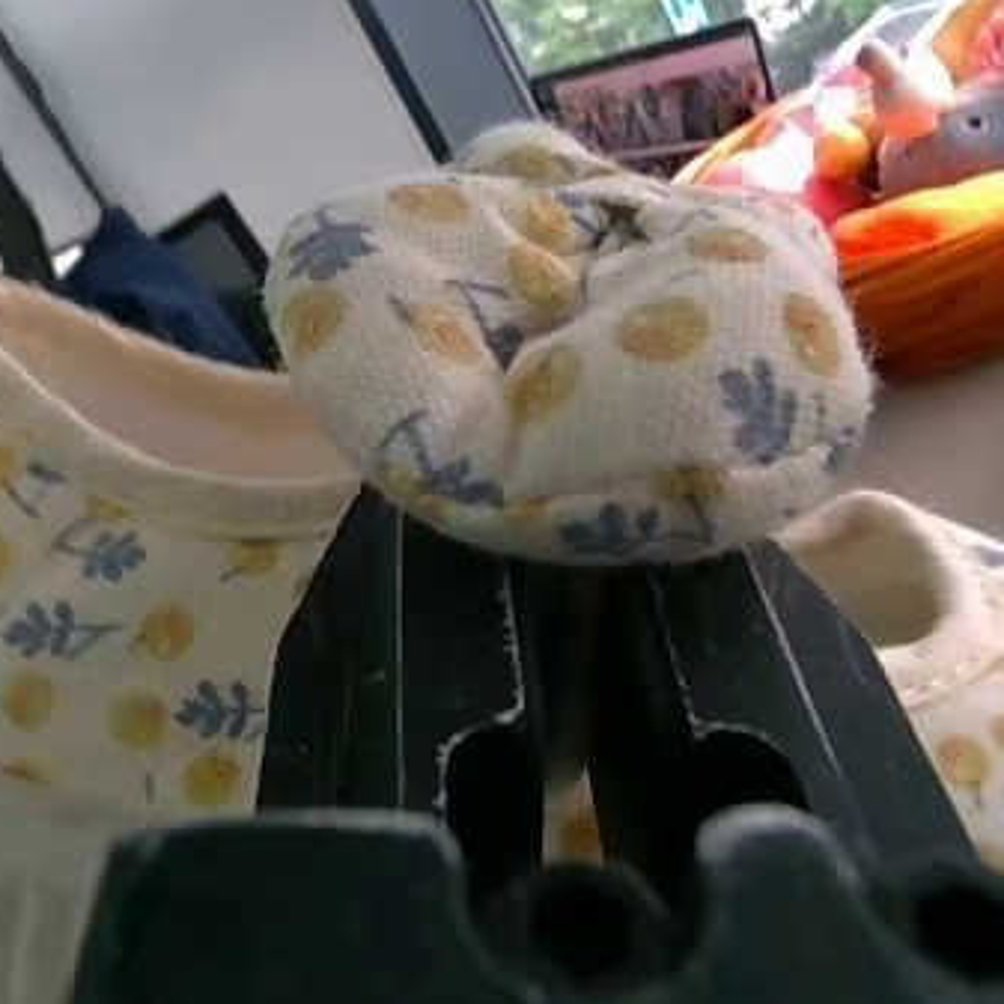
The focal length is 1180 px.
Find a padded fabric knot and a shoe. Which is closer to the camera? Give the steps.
Padded fabric knot: pixel (585, 361), depth ≈ 6.8 cm
Shoe: pixel (93, 510), depth ≈ 12.7 cm
Comparison: 6.8 < 12.7
Closer to the camera: padded fabric knot
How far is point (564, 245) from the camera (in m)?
0.086
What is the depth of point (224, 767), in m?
0.120
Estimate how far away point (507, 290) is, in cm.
8.0
